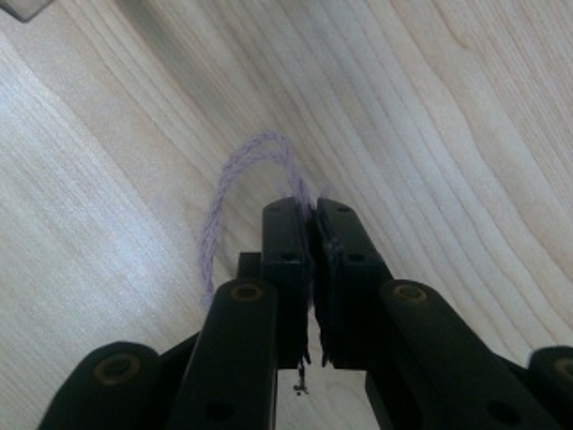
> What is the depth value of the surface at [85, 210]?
Roughly 14.1 centimetres.
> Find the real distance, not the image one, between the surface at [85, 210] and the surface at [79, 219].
Roughly 0.4 centimetres.
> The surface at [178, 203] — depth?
Roughly 14.8 centimetres.
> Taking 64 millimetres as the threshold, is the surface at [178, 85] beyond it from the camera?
Yes.
